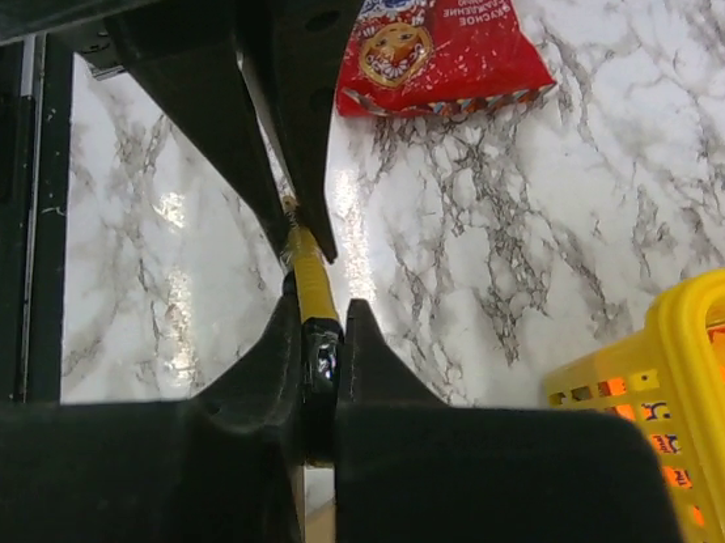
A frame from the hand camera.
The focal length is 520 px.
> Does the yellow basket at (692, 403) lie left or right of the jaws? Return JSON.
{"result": "right"}
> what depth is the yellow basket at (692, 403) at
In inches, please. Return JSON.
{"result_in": 8.0}
